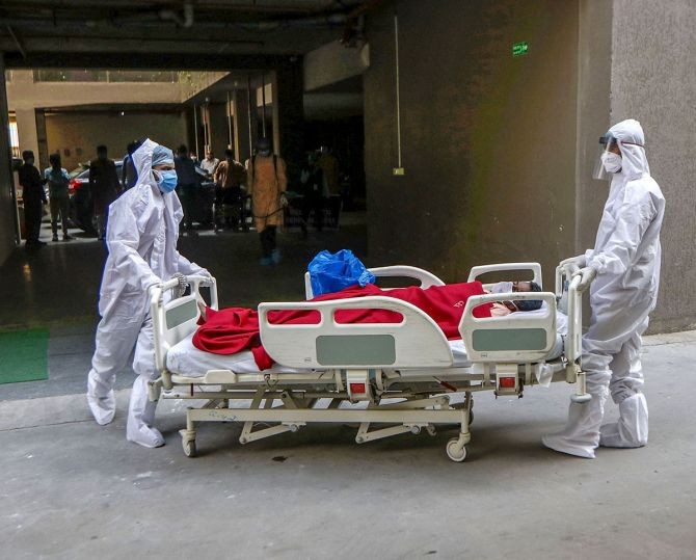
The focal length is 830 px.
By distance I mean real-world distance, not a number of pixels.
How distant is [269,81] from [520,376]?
1421cm

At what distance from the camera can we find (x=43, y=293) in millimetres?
9758

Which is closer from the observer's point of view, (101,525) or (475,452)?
(101,525)

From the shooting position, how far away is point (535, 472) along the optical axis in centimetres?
428

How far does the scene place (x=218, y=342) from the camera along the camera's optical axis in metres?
4.31

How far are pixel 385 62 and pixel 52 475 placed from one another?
24.1ft

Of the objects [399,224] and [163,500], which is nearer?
[163,500]

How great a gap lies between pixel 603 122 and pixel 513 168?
1.33 m

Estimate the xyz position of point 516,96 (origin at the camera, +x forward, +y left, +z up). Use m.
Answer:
(7.66, -1.57, 1.70)

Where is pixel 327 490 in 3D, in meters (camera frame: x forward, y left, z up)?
(4.13, 0.10, -1.06)

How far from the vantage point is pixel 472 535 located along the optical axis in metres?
3.58

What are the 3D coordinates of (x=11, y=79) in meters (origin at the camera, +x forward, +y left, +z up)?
(25.14, 10.23, 6.10)

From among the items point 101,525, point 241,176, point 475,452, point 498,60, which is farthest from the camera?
point 241,176

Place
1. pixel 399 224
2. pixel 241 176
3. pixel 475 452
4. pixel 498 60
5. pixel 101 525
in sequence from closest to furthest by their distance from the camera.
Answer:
pixel 101 525 → pixel 475 452 → pixel 498 60 → pixel 399 224 → pixel 241 176

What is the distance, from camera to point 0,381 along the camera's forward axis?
20.7 feet

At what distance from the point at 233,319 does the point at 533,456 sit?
1807mm

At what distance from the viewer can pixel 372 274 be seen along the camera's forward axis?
4828 mm

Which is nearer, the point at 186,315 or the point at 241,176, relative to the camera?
the point at 186,315

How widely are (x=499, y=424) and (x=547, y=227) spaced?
8.99ft

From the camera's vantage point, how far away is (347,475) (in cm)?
432

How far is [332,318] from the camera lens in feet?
13.4

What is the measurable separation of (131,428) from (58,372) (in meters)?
1.84

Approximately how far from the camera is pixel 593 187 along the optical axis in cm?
670
